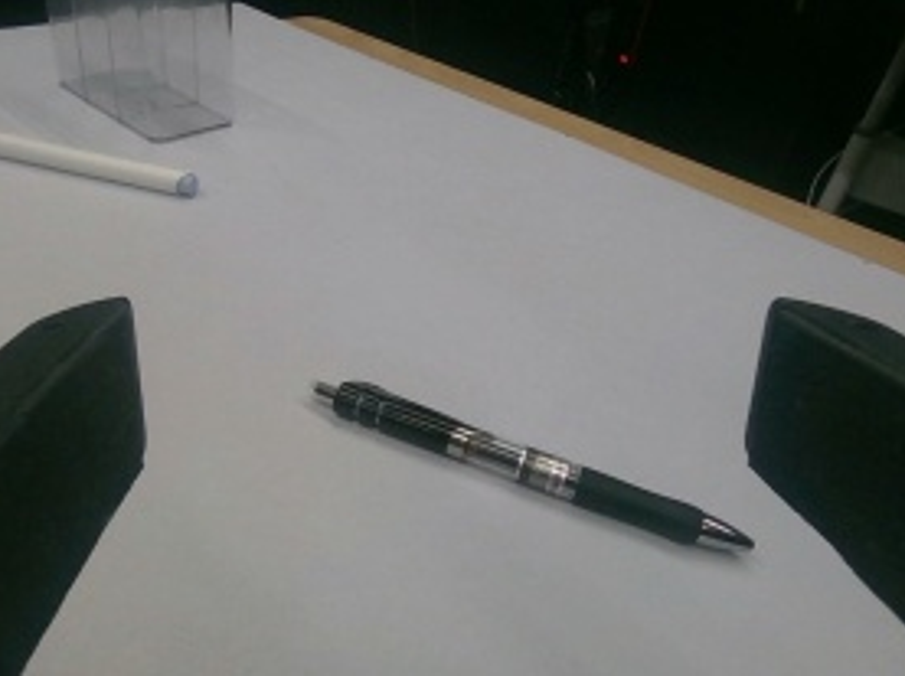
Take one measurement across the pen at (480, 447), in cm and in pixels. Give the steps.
Real size ≈ 14.5 cm
Opposite edges: (314, 385), (745, 548)
Size in pixels = √((745 - 314)² + (548 - 385)²) = 461 px
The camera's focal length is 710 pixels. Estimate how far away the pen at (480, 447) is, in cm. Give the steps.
Distance = focal length × real size / size in pixels = 710 × 14.5 / 461 = 22.3 cm
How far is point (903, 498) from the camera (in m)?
0.07
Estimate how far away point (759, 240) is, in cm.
39.8
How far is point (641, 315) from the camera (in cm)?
32.3
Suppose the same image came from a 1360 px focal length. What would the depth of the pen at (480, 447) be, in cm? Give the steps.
Distance = focal length × real size / size in pixels = 1360 × 14.5 / 461 = 42.8 cm
